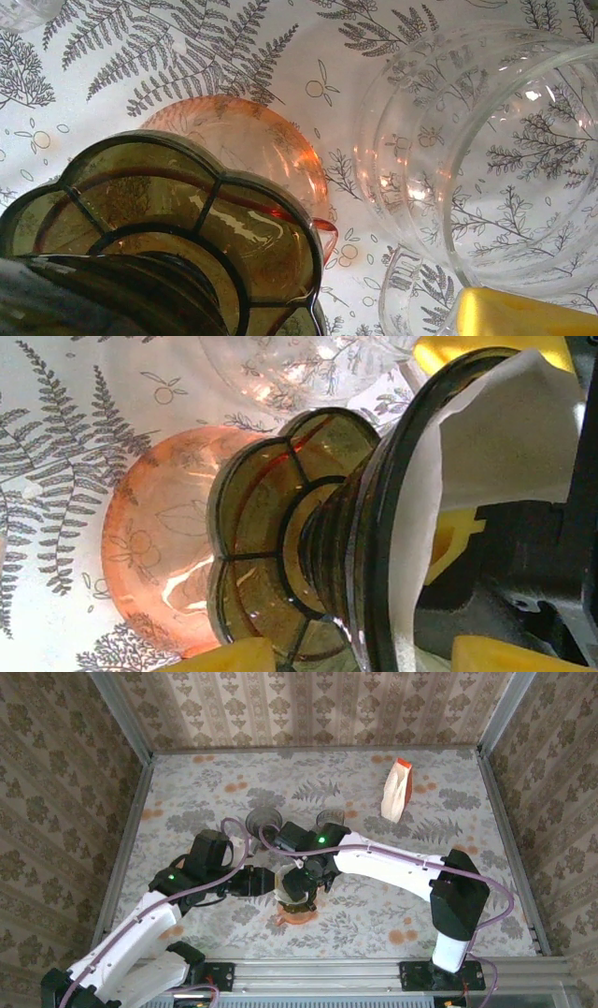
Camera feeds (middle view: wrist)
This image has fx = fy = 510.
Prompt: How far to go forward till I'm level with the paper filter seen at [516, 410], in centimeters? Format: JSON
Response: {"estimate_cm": 4.0}

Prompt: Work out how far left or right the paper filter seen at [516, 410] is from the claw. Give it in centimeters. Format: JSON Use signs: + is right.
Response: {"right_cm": 3.5}

